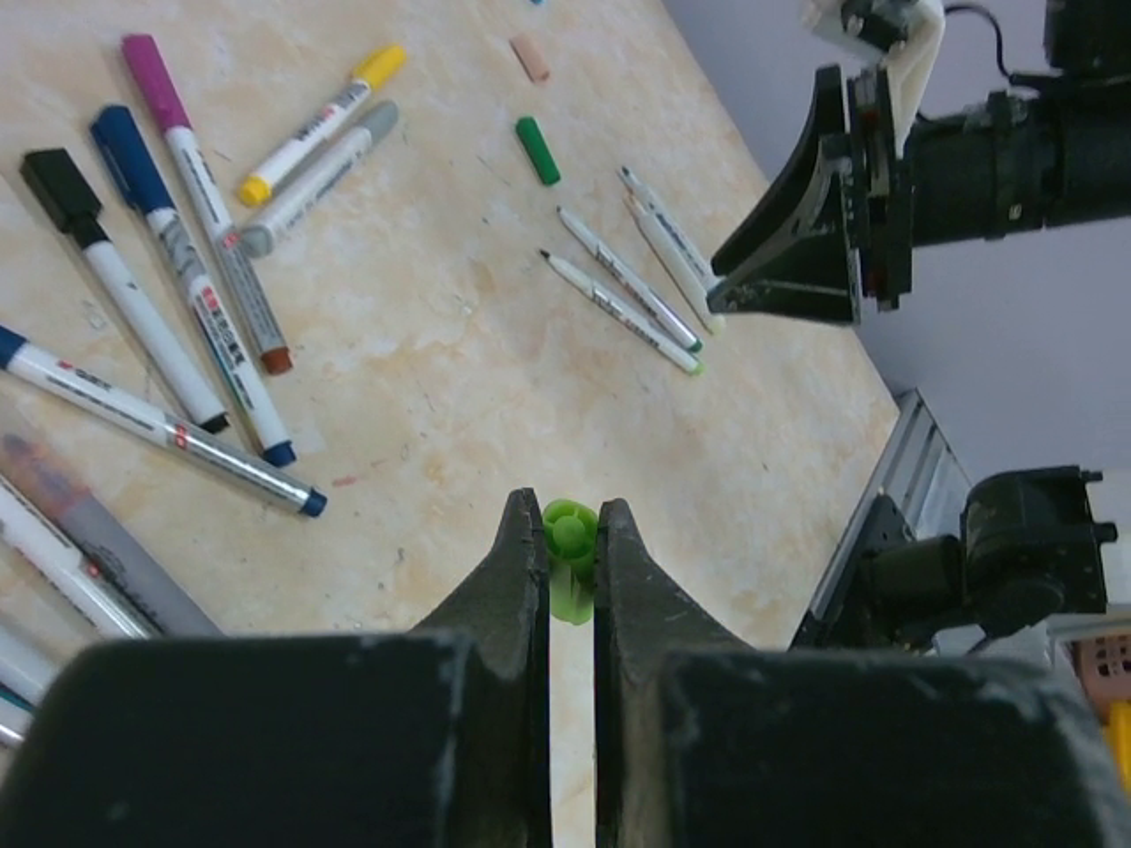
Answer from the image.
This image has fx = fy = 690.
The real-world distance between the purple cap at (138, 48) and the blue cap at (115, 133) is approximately 0.042 m.
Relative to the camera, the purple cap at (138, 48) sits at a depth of 0.255 m.
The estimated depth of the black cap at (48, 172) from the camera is 0.217 m.
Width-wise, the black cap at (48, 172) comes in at 0.015 m.
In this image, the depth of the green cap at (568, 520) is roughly 0.126 m.
